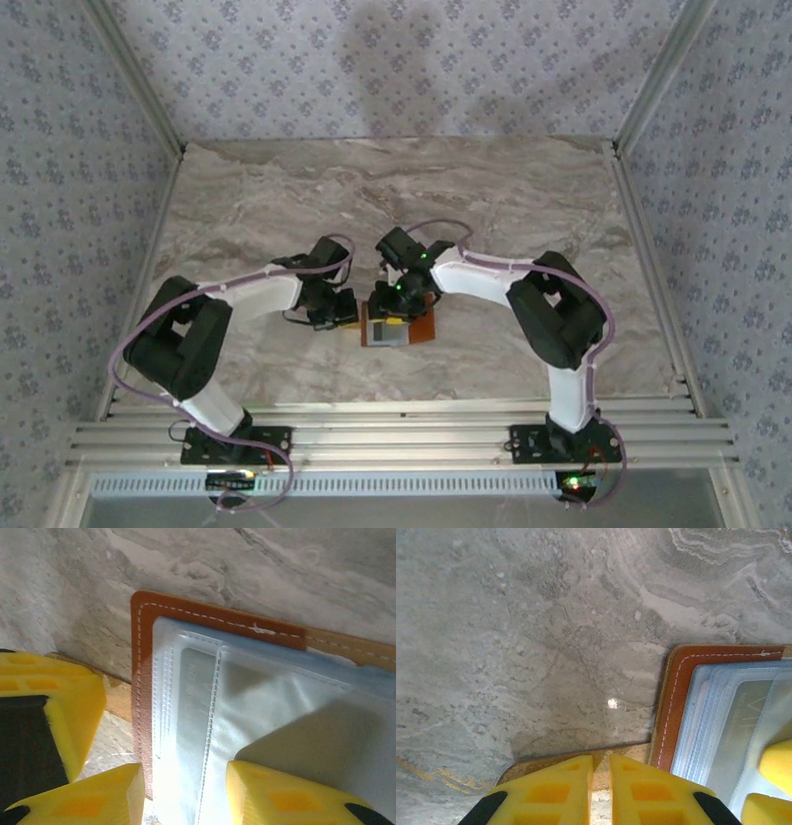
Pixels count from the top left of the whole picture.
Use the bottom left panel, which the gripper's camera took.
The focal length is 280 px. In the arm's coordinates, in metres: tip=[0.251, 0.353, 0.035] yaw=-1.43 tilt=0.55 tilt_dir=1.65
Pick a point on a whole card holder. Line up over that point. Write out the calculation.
Whole card holder: pixel (142, 675)
Spot straight below the gripper: (201, 758)
Gap right in the image ≈ -0.028 m
Gap up in the image ≈ 0.025 m
Image right, in the arm's axes = (cos(yaw), sin(yaw)) = (cos(-1.43), sin(-1.43)) = (0.140, -0.990)
Image up, in the arm's axes = (-sin(yaw), cos(yaw)) = (0.990, 0.140)
Move = gap right · image right + gap up · image up = -0.028 · (0.140, -0.990) + 0.025 · (0.990, 0.140) = (0.021, 0.031) m
Target = tip + move = (0.251, 0.353) + (0.021, 0.031) = (0.272, 0.384) m
Distance to move = √(0.021² + 0.031²) = 0.037 m
Lined up already (within 0.02 m)? 0.037 ≥ 0.02, so no
